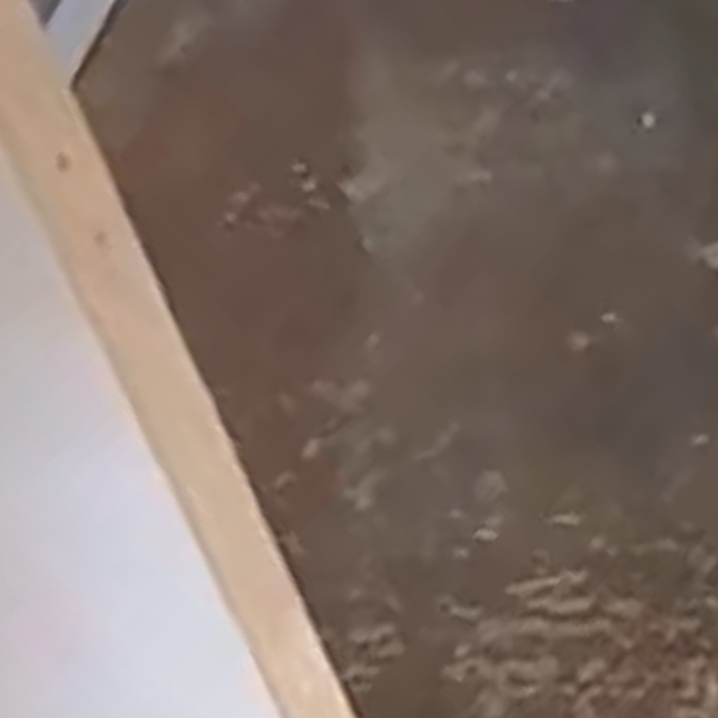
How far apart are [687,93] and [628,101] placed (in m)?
0.052

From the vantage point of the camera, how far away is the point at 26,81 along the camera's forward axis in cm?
12.9

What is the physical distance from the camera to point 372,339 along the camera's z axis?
104.2 centimetres

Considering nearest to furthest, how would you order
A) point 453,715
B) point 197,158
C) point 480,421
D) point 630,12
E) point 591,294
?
point 453,715 → point 480,421 → point 591,294 → point 197,158 → point 630,12

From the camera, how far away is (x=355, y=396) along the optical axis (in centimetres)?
99.5

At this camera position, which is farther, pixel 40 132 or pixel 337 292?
pixel 337 292

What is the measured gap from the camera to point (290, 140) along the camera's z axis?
123.3cm

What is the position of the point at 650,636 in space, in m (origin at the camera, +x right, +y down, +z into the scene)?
(0.165, 0.157, 0.819)

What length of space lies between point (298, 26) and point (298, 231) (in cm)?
30.7

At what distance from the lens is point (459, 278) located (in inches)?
43.20

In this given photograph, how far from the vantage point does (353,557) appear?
0.877m

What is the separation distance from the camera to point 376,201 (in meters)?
1.177

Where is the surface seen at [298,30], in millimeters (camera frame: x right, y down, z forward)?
(-56, -303, 1368)

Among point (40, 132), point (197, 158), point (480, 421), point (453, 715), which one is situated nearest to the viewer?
point (40, 132)

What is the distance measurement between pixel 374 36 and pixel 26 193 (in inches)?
49.31

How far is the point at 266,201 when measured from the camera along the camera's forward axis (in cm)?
117.4

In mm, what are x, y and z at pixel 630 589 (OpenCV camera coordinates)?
(159, 135, 848)

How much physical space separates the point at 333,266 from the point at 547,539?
0.325m

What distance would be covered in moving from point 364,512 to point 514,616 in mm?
124

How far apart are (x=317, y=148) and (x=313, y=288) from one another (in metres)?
0.178

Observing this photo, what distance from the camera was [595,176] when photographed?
117.9 cm

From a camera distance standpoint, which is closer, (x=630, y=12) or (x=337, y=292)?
(x=337, y=292)

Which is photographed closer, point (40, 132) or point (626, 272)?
point (40, 132)
